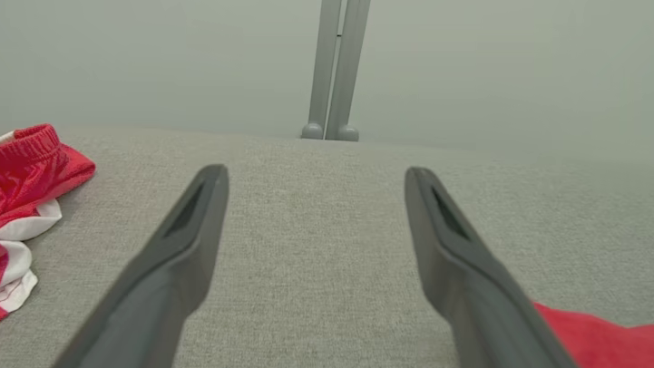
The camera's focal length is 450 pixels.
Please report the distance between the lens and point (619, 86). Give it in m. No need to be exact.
0.86 metres
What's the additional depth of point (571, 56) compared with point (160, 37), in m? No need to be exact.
0.11 metres
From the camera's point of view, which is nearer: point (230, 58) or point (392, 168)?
point (392, 168)
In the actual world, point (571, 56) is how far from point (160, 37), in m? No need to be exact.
0.73 metres
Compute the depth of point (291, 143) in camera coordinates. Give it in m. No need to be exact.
0.46 metres
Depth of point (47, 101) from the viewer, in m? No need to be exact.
0.72 metres
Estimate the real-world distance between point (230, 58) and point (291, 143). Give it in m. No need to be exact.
0.35 metres
